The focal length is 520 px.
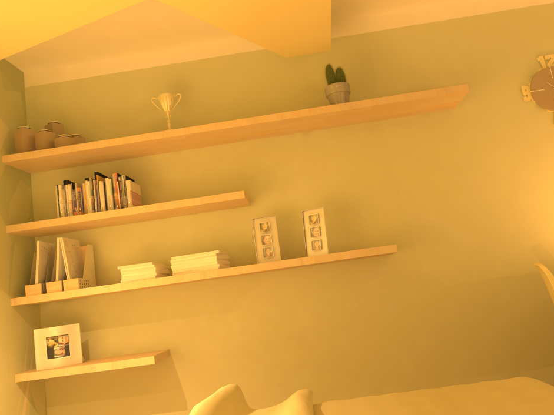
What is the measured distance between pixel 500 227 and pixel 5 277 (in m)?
2.76

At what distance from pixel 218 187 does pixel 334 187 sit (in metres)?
0.69

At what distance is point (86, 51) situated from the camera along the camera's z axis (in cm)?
316

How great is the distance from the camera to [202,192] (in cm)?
313

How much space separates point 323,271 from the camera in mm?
3021

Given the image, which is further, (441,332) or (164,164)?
(164,164)

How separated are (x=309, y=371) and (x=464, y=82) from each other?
1.93m

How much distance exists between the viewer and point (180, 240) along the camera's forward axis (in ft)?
10.2

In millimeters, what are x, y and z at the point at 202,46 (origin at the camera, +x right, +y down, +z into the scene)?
(-468, -1007, 3267)

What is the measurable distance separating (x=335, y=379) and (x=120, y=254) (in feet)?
4.76

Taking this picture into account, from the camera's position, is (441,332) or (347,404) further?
(441,332)

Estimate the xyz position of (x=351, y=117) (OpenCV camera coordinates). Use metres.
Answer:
(0.42, -0.52, 2.99)

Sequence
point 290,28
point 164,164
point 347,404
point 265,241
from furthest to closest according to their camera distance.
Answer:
point 164,164 > point 265,241 > point 290,28 > point 347,404

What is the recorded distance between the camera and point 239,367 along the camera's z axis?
297 centimetres

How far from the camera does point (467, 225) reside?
9.86ft

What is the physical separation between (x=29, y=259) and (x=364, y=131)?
2117mm

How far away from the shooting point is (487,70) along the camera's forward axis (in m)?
3.13

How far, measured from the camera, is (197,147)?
3164mm

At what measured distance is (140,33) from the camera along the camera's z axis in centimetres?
304

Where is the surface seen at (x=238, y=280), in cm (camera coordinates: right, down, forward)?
(-22, 43, 304)

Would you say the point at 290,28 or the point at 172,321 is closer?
the point at 290,28

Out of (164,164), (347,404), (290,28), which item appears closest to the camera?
(347,404)

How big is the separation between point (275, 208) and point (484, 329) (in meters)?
1.36
